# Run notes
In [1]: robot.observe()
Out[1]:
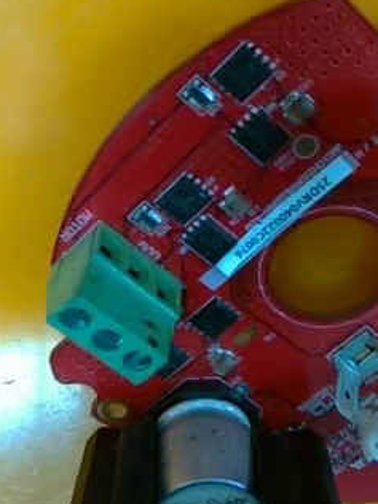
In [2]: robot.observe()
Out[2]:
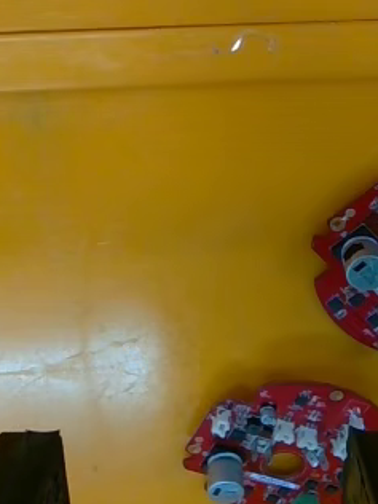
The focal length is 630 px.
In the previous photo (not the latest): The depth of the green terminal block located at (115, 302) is 8.4cm.
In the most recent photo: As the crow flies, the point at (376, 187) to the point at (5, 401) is 18.4cm.
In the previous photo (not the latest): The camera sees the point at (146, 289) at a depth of 8.9cm.
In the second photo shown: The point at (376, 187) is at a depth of 23.7cm.
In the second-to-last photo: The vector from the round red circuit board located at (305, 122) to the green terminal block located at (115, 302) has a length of 3.5cm.
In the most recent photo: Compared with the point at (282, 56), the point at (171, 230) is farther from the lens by 9.4cm.
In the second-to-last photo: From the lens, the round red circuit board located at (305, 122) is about 8.5cm away.
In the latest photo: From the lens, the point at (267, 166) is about 24.1cm away.
